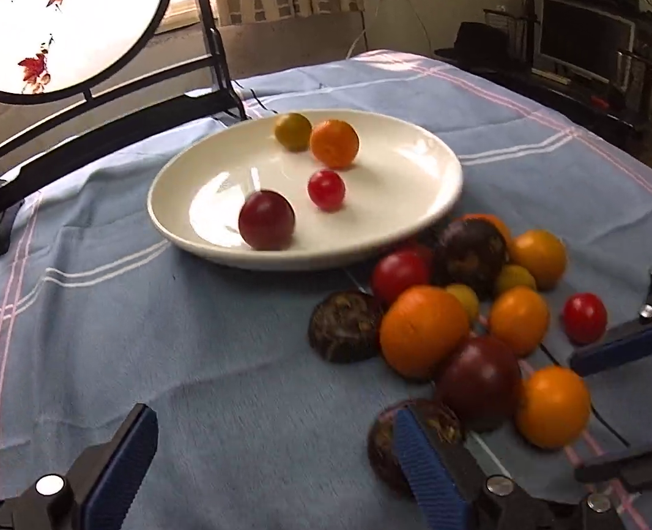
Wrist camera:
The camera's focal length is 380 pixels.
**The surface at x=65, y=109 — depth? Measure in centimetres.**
The surface at x=65, y=109 sits about 35.4 centimeters away.

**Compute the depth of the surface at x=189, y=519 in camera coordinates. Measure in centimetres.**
The depth is 12.8 centimeters.

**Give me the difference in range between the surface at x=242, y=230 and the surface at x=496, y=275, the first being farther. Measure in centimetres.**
3.8 centimeters, approximately.

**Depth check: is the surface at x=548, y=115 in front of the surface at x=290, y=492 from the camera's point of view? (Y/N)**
N

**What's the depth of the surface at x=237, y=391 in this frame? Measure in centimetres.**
That's 18.0 centimeters.

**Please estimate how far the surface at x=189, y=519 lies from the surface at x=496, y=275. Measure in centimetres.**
Straight line: 20.4 centimeters.

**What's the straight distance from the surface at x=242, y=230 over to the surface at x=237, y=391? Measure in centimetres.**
The distance is about 10.8 centimeters.

